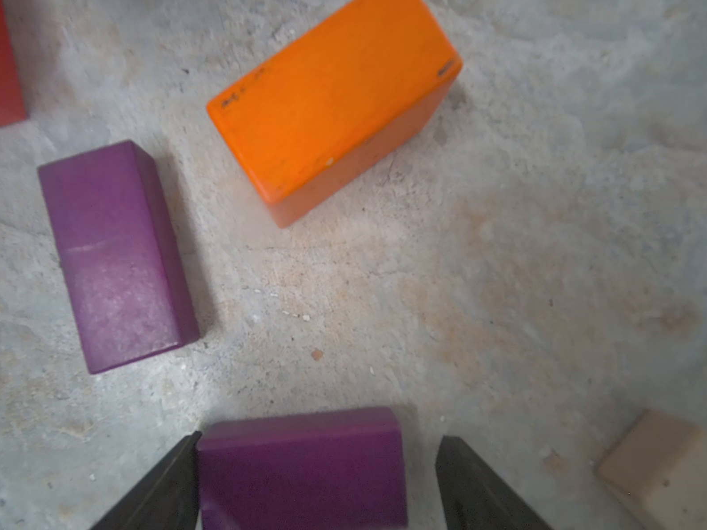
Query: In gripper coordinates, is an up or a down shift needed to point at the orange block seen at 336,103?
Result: Up
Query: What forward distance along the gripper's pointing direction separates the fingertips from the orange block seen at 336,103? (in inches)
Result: Around 0.8 in
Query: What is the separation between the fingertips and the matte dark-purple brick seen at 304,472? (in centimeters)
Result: Around 1.2 cm
